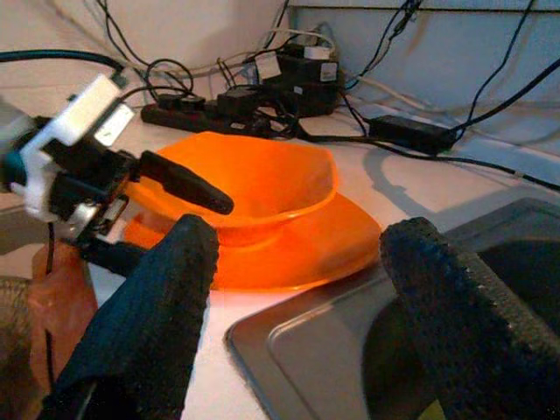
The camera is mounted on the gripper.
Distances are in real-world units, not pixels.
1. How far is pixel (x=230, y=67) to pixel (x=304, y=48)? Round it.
approximately 19 centimetres
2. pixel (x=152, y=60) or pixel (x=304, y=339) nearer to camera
pixel (x=304, y=339)
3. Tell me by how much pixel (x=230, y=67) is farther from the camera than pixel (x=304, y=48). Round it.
approximately 11 centimetres
